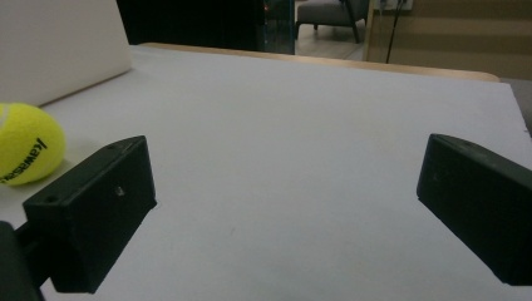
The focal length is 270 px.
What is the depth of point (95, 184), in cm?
6.4
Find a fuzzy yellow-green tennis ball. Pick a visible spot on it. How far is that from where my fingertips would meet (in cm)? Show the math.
Where the fingertips would meet: pixel (287, 166), depth ≈ 11.2 cm
Fuzzy yellow-green tennis ball: pixel (31, 136), depth ≈ 20.8 cm
Ahead = object depth - fingertip depth = 20.8 - 11.2 = 9.6 cm
Right of the fingertips ≈ -18.8 cm
Down from the fingertips ≈ -1.7 cm
Total distance = √(ahead² + right² + down²) = √(9.6² + (-18.8)² + (-1.7)²) = 21.2 cm
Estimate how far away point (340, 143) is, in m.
0.241
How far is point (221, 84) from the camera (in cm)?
39.6
